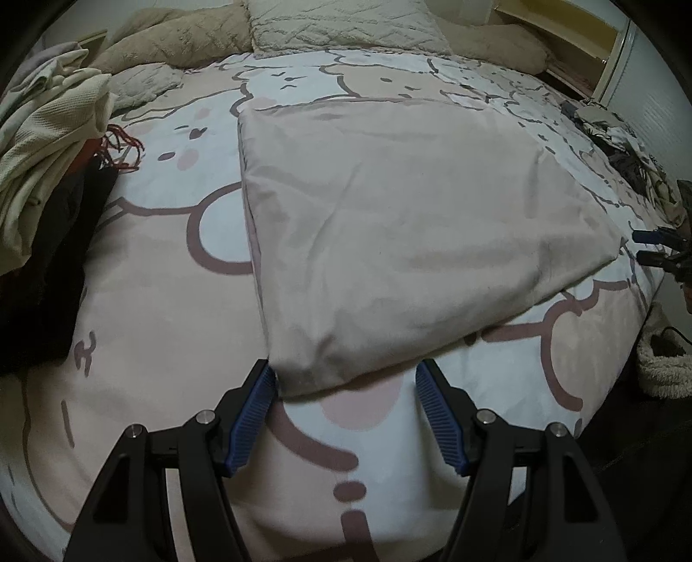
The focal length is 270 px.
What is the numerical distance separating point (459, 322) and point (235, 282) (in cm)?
13.5

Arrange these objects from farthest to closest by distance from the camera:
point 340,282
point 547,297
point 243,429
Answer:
point 547,297, point 340,282, point 243,429

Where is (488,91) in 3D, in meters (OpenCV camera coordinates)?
(0.351, -0.493, 0.428)

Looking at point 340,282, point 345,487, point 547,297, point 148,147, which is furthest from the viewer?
point 148,147

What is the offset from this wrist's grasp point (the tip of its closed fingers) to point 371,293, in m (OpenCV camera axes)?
(0.015, -0.035, 0.006)

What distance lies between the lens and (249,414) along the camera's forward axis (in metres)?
0.084

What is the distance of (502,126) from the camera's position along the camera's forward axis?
32.6 cm

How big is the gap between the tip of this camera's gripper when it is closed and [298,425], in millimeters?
38

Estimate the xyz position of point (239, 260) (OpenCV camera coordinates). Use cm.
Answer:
(-6.8, -2.3, 16.5)

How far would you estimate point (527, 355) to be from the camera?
5.75 inches

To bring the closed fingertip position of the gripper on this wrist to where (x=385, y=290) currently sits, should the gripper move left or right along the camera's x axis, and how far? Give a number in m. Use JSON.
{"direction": "right", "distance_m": 0.022}

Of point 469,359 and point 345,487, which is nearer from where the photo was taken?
point 345,487

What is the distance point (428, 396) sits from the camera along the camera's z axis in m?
0.100

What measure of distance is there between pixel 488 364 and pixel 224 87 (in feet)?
1.883

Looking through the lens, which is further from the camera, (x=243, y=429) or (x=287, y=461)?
(x=287, y=461)

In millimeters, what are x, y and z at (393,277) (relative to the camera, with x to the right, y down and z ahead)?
(28, -10, 146)

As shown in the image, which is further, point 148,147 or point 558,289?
point 148,147

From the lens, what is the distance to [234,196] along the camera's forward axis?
199 mm

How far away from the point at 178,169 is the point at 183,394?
23.4cm

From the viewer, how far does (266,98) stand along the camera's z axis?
0.313 metres

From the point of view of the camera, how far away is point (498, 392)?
0.134 metres

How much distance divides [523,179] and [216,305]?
34.6cm

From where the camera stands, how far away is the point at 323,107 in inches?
11.22

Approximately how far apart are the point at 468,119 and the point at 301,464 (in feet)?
1.529

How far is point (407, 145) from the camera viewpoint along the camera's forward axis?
0.246m

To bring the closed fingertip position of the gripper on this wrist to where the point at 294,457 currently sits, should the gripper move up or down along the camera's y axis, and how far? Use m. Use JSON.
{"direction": "down", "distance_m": 0.040}

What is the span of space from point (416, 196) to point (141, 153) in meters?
0.355
